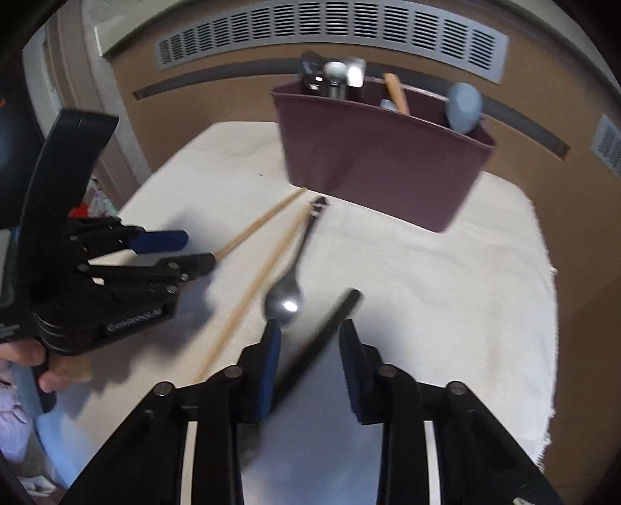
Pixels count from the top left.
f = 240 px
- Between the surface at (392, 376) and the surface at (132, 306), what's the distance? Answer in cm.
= 12.4
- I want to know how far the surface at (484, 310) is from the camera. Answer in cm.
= 15.6
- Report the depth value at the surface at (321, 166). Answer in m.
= 0.206
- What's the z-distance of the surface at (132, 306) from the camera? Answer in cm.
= 9.8
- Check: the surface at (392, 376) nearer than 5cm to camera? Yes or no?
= No
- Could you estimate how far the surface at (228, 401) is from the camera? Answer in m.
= 0.062
